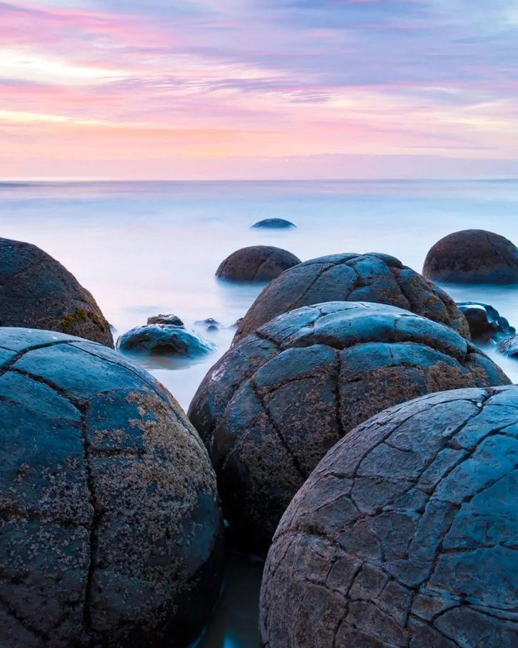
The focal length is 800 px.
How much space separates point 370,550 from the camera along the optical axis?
2.33m

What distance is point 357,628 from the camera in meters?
2.25

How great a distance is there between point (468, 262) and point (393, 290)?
912 centimetres

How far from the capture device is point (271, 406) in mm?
3864

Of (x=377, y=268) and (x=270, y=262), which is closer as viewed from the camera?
(x=377, y=268)

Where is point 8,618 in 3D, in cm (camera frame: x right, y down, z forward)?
(-84, 98, 268)

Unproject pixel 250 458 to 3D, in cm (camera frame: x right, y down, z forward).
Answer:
(-4, 65, 384)

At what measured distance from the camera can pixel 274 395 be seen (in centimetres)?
388

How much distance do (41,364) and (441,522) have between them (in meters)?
1.68

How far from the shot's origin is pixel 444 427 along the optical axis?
8.21 ft

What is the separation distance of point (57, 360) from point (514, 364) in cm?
730

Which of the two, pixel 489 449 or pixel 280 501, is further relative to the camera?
pixel 280 501

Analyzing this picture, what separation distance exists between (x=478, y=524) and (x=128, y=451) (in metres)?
1.41

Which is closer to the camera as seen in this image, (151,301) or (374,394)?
(374,394)

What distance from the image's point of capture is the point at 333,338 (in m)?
3.99

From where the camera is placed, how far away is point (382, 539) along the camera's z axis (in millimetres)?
2318

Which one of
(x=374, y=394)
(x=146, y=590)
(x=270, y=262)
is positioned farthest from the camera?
(x=270, y=262)

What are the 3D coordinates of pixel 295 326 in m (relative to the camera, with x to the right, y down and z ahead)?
(0.19, 0.02, 4.22)

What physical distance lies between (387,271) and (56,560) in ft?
11.7

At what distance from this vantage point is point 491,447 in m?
2.34

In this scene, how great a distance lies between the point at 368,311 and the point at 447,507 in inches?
80.7

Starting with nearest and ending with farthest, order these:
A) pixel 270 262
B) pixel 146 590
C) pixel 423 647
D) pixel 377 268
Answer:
pixel 423 647 → pixel 146 590 → pixel 377 268 → pixel 270 262

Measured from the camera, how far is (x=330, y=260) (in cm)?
583
